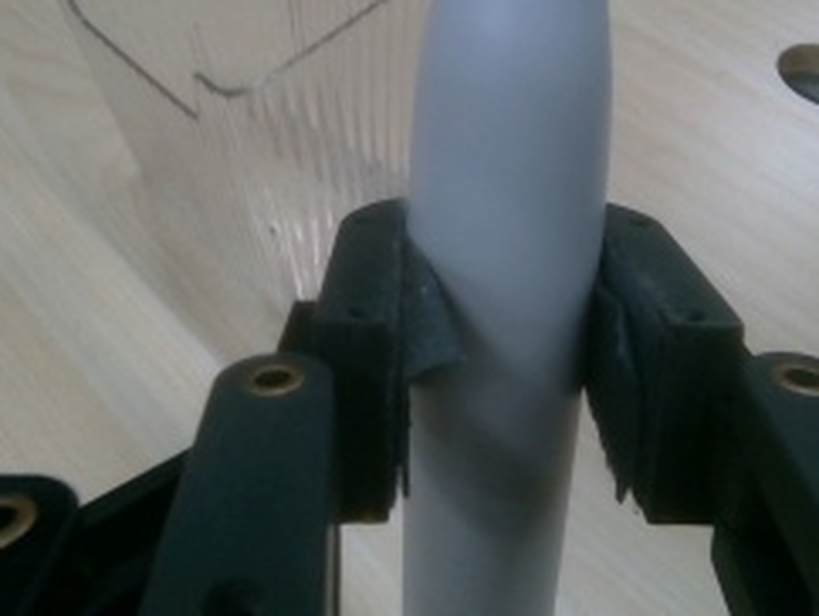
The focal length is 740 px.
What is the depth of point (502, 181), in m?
0.082
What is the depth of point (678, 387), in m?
0.074
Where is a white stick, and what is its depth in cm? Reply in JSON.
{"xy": [512, 89], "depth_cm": 7.9}
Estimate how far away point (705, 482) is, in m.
0.076
